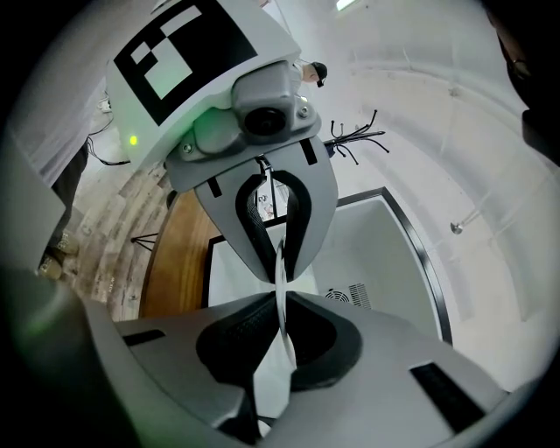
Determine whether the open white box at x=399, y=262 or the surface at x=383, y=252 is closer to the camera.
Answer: The open white box at x=399, y=262.
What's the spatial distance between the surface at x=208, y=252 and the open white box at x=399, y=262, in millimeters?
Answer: 461 mm.
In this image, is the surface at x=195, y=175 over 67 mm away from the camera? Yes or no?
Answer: Yes.
